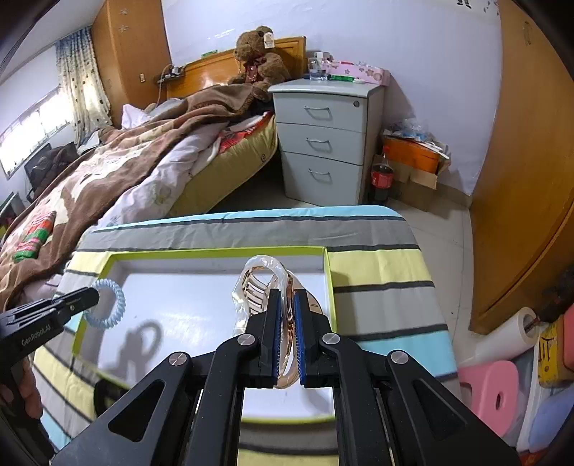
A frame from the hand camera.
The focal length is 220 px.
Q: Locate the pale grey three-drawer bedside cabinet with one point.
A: column 323, row 140
